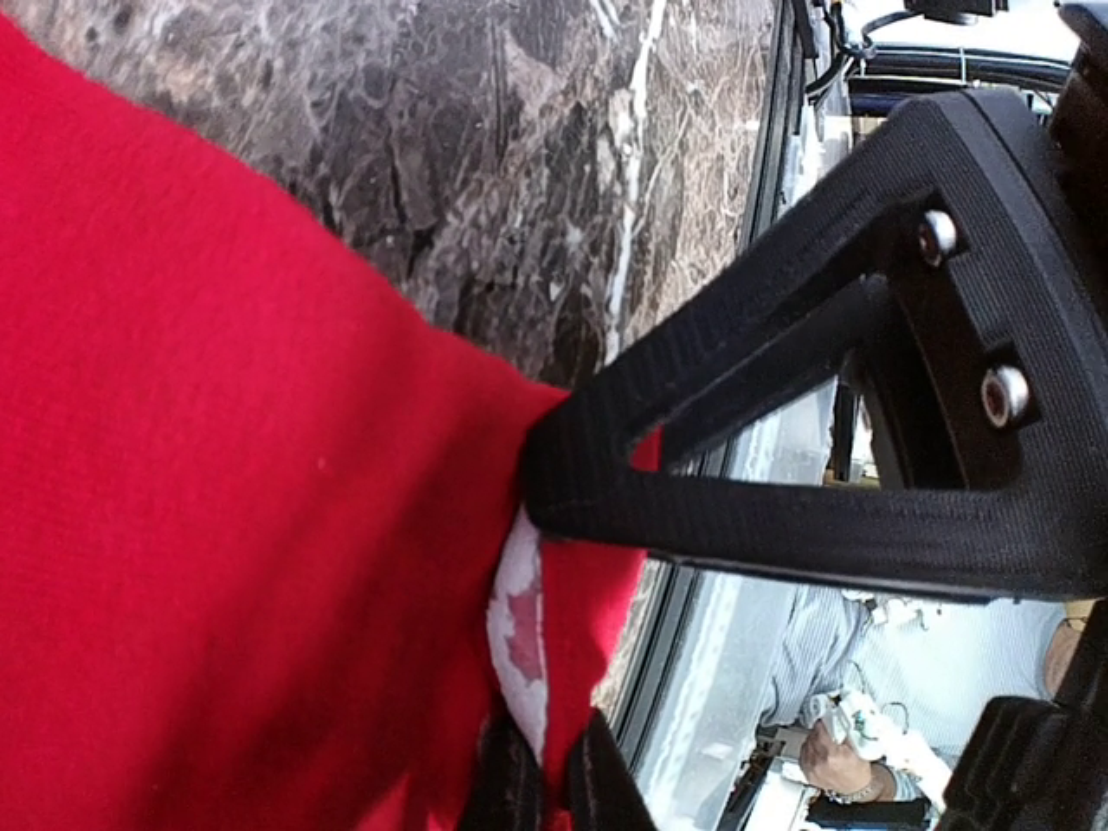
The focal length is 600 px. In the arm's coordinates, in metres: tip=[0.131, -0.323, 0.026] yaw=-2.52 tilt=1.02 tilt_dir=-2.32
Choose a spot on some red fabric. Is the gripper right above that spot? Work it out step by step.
Red fabric: at (260, 497)
Going straight down, the gripper lands at: (499, 705)
Offset right in the picture ≈ -0.038 m
Offset up in the picture ≈ 0.053 m
Picture right, in the arm's axes = (cos(yaw), sin(yaw)) = (cos(-2.52), sin(-2.52)) = (-0.813, -0.582)
Picture up, in the arm's axes = (-sin(yaw), cos(yaw)) = (0.582, -0.813)
Move = offset right × picture right + offset up × picture up = -0.038 × (-0.813, -0.582) + 0.053 × (0.582, -0.813) = (0.062, -0.021) m
Goal = tip + move = (0.131, -0.323) + (0.062, -0.021) = (0.193, -0.344) m
Length of the move = √(0.062² + (-0.021)²) = 0.065 m
Lined up (within 0.02 m)? 0.065 ≥ 0.02, so no
